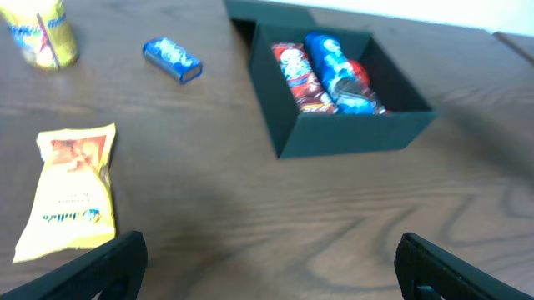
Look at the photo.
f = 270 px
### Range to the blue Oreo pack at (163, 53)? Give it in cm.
37 centimeters, roughly.

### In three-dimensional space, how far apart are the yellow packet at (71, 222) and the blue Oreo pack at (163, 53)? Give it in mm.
Estimated: 246 millimeters.

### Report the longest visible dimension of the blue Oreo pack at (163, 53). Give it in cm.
Roughly 8 centimeters at its longest.

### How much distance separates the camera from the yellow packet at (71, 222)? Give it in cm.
It's about 22 centimeters away.

